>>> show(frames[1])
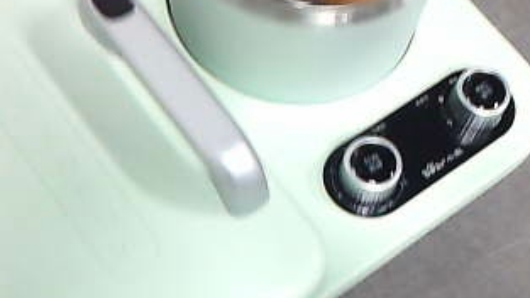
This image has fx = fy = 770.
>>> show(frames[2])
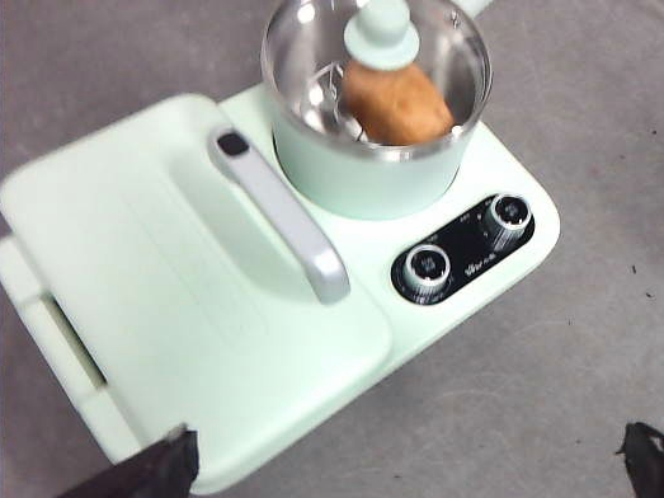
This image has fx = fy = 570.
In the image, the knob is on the right.
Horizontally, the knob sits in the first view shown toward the right.
